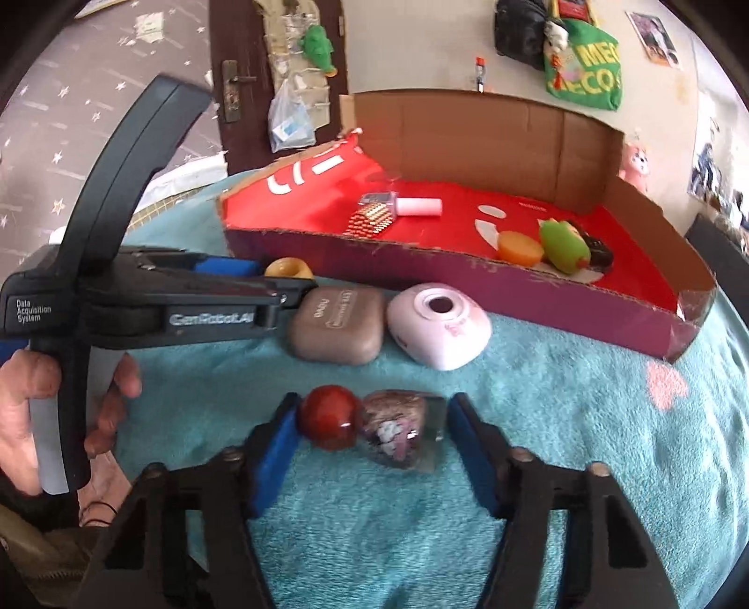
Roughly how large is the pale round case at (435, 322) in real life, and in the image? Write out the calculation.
Real size ≈ 5.0 cm
Edge pixels: (403, 290), (473, 360)
Size in pixels = sqrt((473 - 403)^2 + (360 - 290)^2) = 99 px
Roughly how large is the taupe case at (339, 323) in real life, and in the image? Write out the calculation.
Real size ≈ 4.8 cm
Edge pixels: (292, 319), (384, 328)
Size in pixels = sqrt((384 - 292)^2 + (328 - 319)^2) = 92 px
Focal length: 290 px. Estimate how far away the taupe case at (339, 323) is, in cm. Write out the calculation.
Depth = focal length * real size / size in pixels = 290 * 4.8 / 92 = 15.1 cm
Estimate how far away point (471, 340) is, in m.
0.13
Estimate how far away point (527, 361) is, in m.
0.14
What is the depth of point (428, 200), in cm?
24.8
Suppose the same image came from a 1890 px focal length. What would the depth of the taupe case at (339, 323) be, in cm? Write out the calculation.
Depth = focal length * real size / size in pixels = 1890 * 4.8 / 92 = 98.6 cm
